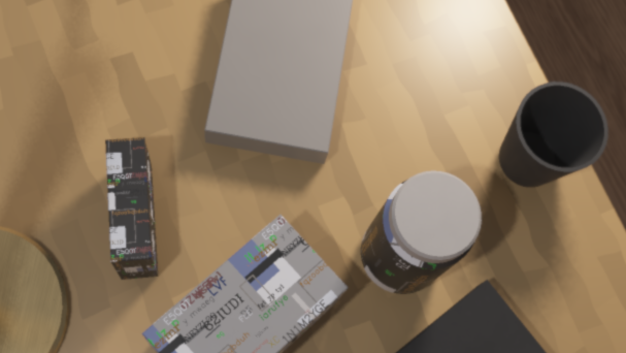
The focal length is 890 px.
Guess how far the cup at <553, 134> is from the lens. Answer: 29.6 in
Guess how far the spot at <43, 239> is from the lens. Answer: 27.6 in
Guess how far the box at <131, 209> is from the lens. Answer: 25.3 in
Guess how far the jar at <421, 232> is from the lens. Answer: 23.4 in
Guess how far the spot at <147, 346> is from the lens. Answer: 27.0 in
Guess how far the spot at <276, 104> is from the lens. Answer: 28.3 in
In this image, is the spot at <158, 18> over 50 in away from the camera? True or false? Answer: false
